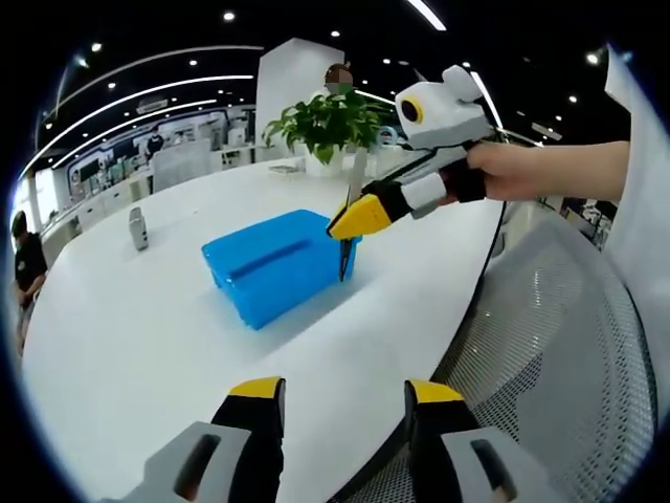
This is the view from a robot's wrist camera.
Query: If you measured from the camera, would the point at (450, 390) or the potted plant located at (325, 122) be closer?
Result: The point at (450, 390).
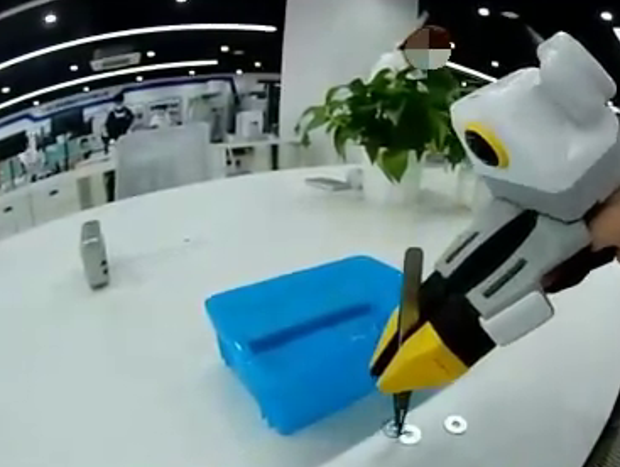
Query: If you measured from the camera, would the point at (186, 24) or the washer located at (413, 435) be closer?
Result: The washer located at (413, 435).
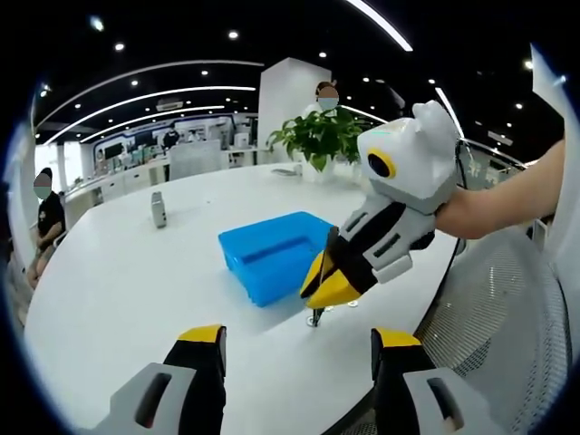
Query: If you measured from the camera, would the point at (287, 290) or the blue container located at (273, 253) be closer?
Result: The point at (287, 290).
